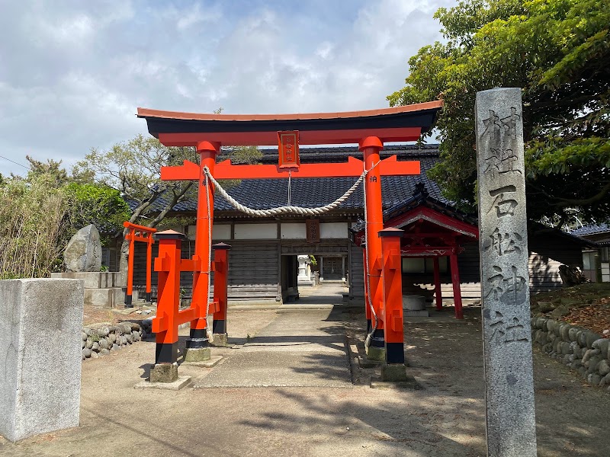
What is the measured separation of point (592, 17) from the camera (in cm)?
560

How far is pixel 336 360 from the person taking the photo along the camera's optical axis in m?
6.15

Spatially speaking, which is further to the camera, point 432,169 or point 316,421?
point 432,169

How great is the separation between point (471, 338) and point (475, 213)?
11.8 feet

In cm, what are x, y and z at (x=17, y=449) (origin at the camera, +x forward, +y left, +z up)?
(321, 235, -181)

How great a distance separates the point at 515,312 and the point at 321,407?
2325mm

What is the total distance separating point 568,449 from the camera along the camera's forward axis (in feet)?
10.2

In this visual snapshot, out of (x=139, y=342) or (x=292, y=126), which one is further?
(x=139, y=342)

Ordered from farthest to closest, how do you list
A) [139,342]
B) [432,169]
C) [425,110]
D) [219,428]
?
1. [432,169]
2. [139,342]
3. [425,110]
4. [219,428]

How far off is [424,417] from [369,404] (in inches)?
23.9

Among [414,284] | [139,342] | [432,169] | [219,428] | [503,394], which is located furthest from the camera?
[414,284]

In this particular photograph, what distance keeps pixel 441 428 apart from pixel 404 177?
14.9 metres

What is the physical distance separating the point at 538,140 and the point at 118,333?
8.47 m

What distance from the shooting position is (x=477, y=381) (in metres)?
5.07

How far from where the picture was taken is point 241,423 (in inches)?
148

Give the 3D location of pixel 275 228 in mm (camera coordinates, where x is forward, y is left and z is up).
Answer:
(15266, 1138, 15)

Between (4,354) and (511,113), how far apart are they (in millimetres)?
4628

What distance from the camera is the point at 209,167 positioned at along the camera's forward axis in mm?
6719

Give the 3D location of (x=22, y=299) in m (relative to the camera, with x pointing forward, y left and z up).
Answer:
(3.33, 2.39, -0.60)

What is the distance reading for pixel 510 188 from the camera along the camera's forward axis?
2.86 metres

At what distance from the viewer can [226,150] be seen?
17.5 metres

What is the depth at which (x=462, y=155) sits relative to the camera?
28.3 feet

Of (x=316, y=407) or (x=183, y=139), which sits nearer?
(x=316, y=407)
